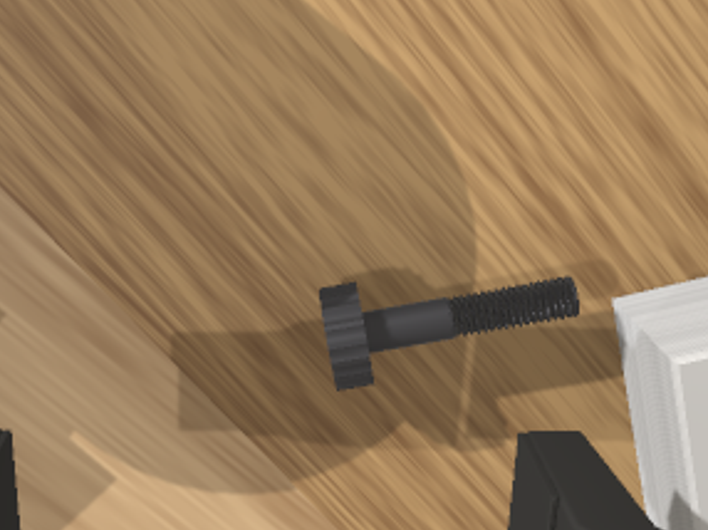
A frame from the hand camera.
How far left/right must the TCP travel to sit in line with the bolt? Reply in plain English.

0.029 m right or so.

What's the sideways correction so the jaws line up with pixel <323, 127>? Reply in plain English.

About 0.011 m right.

The bolt relative to the end effector axis, up/down, as seen from the wrist camera? Reply in plain English.

A correction of 0.019 m up.

Estimate how much forward motion is left before the fingertips draw level with the bolt. Reply in plain English.

Approx. 0.025 m.

How far does the hand have to reach forward to get level with pixel <323, 127>? Reply in plain English.

Looks like 0.039 m.

